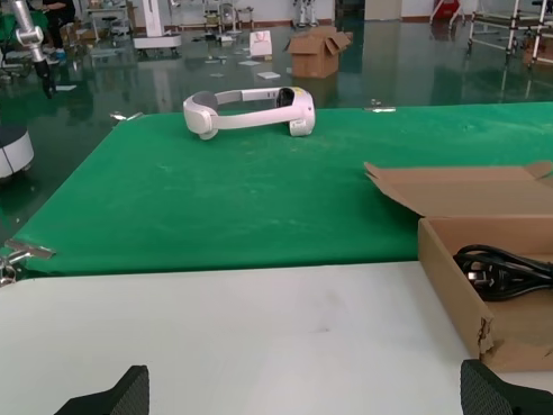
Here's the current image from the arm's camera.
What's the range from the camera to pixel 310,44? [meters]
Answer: Roughly 4.116 m
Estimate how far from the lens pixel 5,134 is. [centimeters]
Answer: Roughly 262.2 cm
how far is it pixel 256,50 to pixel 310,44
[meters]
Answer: Roughly 1.198 m
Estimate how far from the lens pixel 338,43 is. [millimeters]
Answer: Roughly 4262 mm
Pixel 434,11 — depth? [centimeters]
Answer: Roughly 641.8 cm
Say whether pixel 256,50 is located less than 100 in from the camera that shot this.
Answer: No
